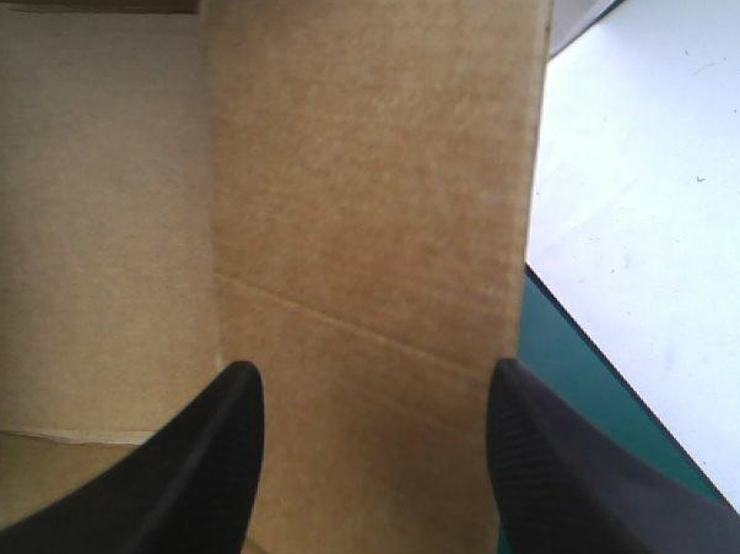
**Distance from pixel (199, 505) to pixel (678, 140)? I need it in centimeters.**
about 33.0 cm

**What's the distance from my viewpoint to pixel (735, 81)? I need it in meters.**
about 0.310 m

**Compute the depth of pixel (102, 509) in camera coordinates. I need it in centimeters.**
about 7.2 cm

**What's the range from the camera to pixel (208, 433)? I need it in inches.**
about 3.6 in

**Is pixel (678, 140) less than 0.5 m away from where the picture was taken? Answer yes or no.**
yes

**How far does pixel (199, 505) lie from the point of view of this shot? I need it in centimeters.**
about 8.4 cm

